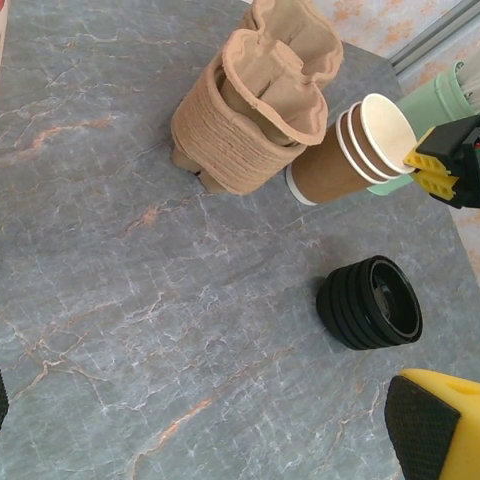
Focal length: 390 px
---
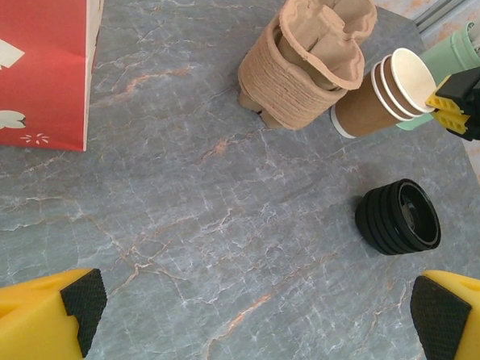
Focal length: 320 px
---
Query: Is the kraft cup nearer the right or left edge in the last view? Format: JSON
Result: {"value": "right"}
